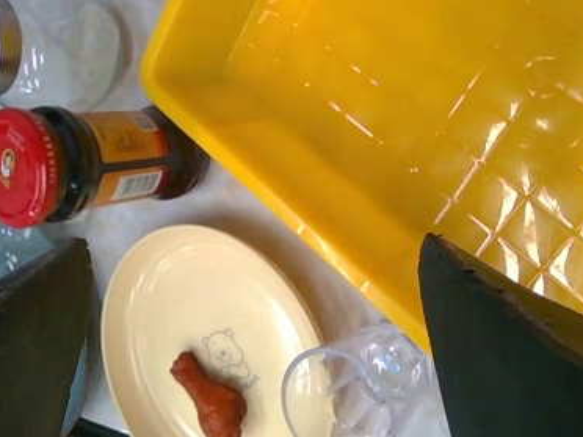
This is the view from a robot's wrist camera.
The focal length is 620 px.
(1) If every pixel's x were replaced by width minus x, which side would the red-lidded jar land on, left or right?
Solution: right
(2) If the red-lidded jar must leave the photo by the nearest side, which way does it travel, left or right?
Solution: left
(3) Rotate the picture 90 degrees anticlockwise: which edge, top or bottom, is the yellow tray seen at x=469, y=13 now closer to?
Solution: top
